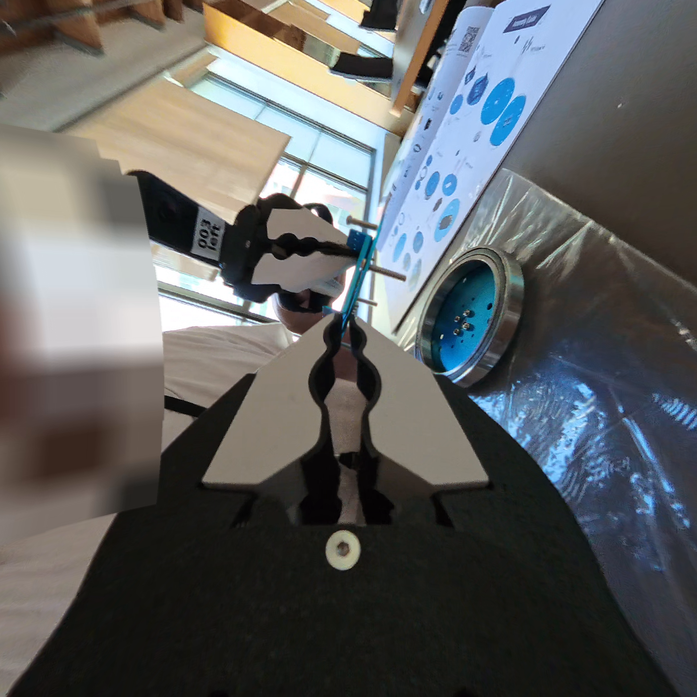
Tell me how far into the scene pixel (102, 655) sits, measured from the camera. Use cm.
3.9 cm
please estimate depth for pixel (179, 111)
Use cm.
275.7 cm
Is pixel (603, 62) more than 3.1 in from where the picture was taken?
Yes
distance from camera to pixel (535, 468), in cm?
6.7 cm
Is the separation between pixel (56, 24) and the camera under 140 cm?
No
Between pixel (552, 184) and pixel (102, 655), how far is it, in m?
0.230 m
